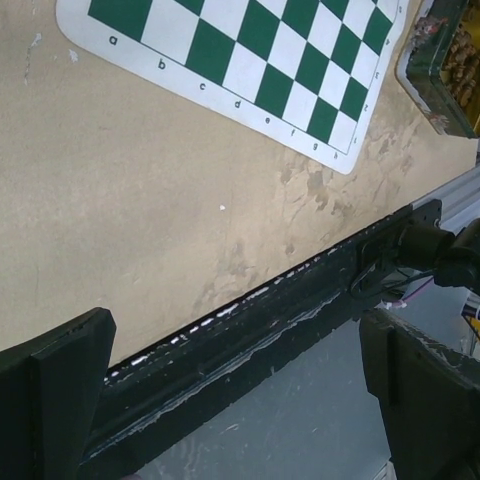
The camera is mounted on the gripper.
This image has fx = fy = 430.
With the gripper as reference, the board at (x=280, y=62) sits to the right.
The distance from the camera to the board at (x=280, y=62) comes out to 15 in.
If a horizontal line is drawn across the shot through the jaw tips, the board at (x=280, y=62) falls above it.
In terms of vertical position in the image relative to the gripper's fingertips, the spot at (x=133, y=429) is further down.
